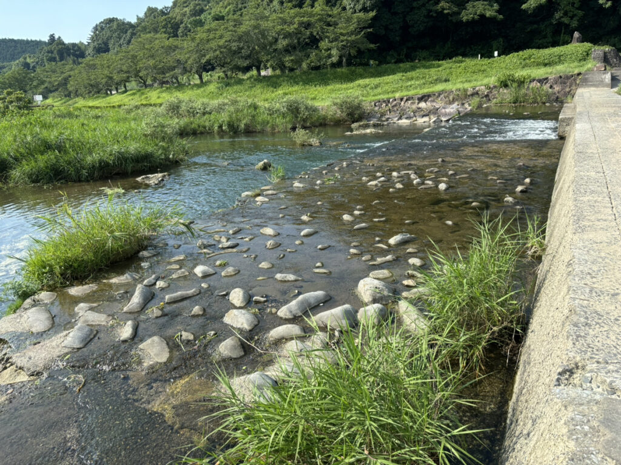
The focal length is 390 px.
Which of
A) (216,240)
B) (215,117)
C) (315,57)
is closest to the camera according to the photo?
(216,240)

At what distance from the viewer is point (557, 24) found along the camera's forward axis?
48344mm

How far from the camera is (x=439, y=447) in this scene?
6.13 ft

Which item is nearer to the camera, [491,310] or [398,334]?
[398,334]

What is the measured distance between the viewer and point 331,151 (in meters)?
14.1

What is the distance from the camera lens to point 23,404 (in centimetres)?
292

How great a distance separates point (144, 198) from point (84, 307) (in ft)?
17.7

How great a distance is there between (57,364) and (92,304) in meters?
1.01

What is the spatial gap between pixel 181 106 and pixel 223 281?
75.9 feet

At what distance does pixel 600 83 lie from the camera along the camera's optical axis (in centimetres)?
1723

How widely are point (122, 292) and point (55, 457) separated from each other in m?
2.26

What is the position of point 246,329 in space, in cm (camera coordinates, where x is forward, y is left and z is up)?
(356, 58, -89)

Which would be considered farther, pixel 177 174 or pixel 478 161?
pixel 177 174

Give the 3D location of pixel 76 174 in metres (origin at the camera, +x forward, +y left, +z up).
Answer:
(11.51, 6.91, 1.72)

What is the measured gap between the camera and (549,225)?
4.48 metres

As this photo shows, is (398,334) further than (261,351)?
No

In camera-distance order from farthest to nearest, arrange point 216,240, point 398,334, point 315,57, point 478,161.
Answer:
point 315,57
point 478,161
point 216,240
point 398,334

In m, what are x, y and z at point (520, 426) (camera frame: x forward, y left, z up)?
(1.75, -0.94, -0.87)

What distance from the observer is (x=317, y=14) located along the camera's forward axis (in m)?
42.0

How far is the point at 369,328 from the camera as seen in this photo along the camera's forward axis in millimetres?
2404

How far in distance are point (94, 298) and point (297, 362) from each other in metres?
3.31

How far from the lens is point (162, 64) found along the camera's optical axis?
56406mm

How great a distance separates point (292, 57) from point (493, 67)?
837 inches
